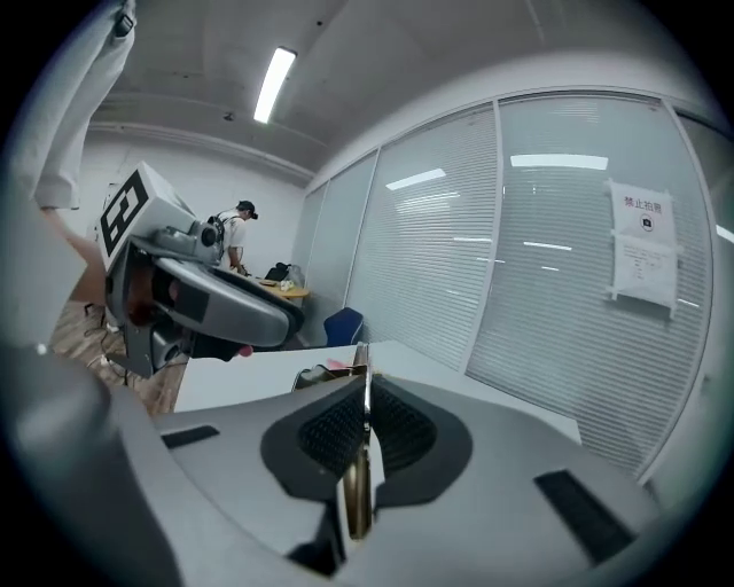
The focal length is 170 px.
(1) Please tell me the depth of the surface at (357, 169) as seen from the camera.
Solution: 65.9 inches
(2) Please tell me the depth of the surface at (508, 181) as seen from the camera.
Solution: 24.4 inches
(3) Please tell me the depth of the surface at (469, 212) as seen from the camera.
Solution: 30.6 inches
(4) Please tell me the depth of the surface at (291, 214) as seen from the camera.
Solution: 118.8 inches
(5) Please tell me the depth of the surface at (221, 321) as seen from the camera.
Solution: 3.3 inches
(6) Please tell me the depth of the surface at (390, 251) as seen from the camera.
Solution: 46.6 inches
